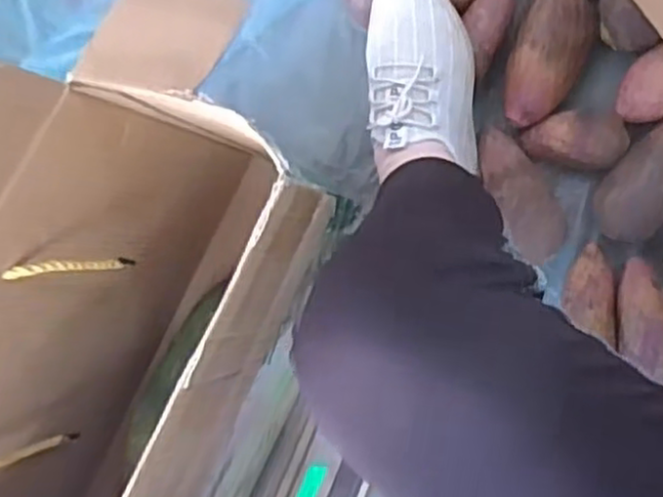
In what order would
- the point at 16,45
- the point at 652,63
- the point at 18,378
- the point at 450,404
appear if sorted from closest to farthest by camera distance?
the point at 450,404
the point at 18,378
the point at 652,63
the point at 16,45

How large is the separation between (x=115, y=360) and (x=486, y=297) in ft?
1.25

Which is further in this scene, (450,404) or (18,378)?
(18,378)

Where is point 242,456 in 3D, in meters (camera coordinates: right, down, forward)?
(-0.057, 0.154, 0.568)

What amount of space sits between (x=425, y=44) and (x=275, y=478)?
416 mm

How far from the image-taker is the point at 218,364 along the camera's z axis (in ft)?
1.34

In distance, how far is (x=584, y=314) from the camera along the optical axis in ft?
2.07

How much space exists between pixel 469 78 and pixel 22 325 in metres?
0.40

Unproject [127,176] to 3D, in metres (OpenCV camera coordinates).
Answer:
(-0.124, -0.049, 0.503)

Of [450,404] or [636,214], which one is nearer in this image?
[450,404]

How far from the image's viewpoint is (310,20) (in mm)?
775

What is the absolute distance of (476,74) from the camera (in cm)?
65.7

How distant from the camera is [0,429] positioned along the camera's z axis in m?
0.53

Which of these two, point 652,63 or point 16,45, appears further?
point 16,45

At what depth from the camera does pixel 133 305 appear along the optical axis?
0.58 meters

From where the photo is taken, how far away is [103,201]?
49.8 centimetres

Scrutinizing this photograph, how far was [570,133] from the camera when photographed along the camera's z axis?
0.63m

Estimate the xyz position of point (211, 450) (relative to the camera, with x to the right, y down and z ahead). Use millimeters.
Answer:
(-66, 123, 472)

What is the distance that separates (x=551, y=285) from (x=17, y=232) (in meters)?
0.45

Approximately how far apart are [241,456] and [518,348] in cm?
32.1

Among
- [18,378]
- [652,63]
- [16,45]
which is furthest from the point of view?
[16,45]

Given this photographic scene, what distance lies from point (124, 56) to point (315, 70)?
1.255 feet

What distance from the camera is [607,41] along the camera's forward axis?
0.64 meters
